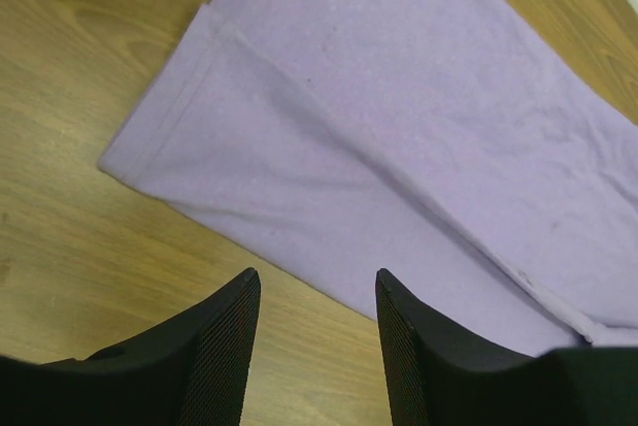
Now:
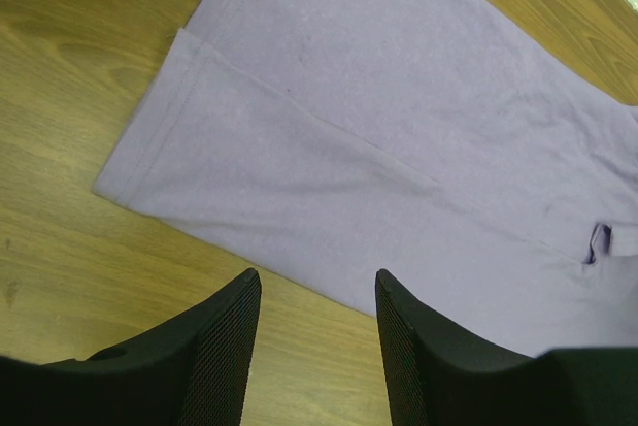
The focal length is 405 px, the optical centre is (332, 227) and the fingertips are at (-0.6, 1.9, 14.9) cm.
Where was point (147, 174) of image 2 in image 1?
[157, 154]
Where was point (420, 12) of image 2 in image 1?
[447, 14]
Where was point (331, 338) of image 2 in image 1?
[333, 340]
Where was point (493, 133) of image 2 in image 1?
[508, 144]
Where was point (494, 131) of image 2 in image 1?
[509, 142]
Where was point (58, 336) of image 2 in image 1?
[51, 319]
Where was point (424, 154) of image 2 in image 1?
[439, 159]
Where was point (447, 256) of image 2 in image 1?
[454, 265]
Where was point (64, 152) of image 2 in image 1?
[72, 124]
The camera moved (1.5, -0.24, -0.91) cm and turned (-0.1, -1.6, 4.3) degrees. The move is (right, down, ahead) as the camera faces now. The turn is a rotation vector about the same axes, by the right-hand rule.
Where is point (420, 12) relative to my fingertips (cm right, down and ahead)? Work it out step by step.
Match in image 1: (447, 14)
Lens distortion: small
Corrected for the turn = (447, 14) rotated by (0.1, 1.6, -4.3) degrees = (443, 3)
Parallax in x = 443 - 420 = 23 px
Pixels from centre = 443 - 332 = 111 px
Depth = (focal length * move right - pixels from centre * move ahead) / parallax = (405 * 1.5 - 111 * (-0.91)) / 23 = (607.5 - (-101.01)) / 23 = 708.51 / 23 = 30.8 cm
Right of the camera = (x - centre x) * depth / focal length = (420 - 332) * 30.8 / 405 = 6.7 cm
Down from the camera = (y - centre y) * depth / focal length = (12 - 227) * 30.8 / 405 = -16.4 cm
Offset = (right, down, depth) - fingertips = (6.7, -16.4, 30.8) - (-0.6, 1.9, 14.9) = (7.3, -18.3, 15.9) cm
Would the fingertips close on that exact spot? no
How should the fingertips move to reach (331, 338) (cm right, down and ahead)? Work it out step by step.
Match in image 1: (333, 340)
Lens distortion: small
Corrected for the turn = (333, 340) rotated by (0.1, 1.6, -4.3) degrees = (353, 339)
Parallax in x = 353 - 331 = 22 px
Pixels from centre = 353 - 332 = 21 px
Depth = (focal length * move right - pixels from centre * move ahead) / parallax = (405 * 1.5 - 21 * (-0.91)) / 22 = (607.5 - (-19.11)) / 22 = 626.61 / 22 = 28.5 cm
Right of the camera = (x - centre x) * depth / focal length = (331 - 332) * 28.5 / 405 = -0.1 cm
Down from the camera = (y - centre y) * depth / focal length = (338 - 227) * 28.5 / 405 = 7.8 cm
Offset = (right, down, depth) - fingertips = (-0.1, 7.8, 28.5) - (-0.6, 1.9, 14.9) = (0.5, 5.9, 13.6) cm
Would the fingertips close on that exact spot? no
